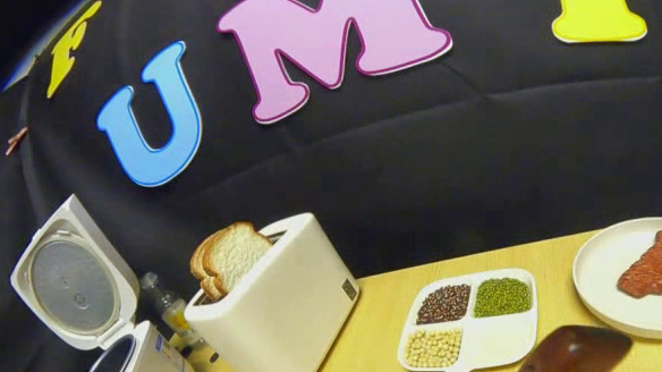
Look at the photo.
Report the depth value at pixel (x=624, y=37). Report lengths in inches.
15.7 inches
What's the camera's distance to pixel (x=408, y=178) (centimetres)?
60.4 centimetres
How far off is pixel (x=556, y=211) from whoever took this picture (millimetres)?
529 millimetres
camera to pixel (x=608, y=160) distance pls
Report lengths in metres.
0.469 metres
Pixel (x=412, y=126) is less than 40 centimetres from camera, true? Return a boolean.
False
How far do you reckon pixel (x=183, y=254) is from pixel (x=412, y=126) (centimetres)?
61.2 centimetres
